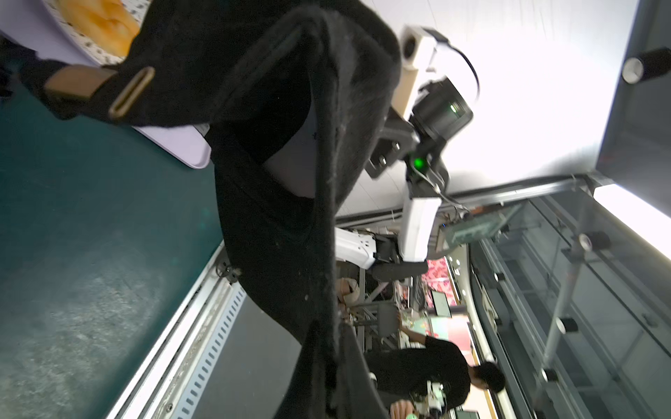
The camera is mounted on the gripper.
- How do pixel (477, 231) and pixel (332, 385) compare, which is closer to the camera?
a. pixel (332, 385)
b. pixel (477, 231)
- a
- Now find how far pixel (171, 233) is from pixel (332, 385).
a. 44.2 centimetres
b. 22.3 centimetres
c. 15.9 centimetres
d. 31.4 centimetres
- a
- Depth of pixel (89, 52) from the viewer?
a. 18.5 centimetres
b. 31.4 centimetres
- b
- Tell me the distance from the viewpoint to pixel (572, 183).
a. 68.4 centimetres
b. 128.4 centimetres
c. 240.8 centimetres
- a
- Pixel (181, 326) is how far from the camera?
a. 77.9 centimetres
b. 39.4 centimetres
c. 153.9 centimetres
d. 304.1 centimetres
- b
